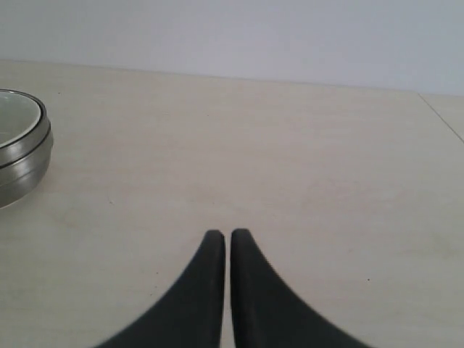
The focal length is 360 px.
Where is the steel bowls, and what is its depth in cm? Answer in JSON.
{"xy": [22, 162], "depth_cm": 32.9}
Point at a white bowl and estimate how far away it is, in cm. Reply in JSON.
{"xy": [13, 118], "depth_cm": 37.5}
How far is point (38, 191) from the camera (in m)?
0.372
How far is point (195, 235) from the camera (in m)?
0.343
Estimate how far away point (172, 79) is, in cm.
64.8
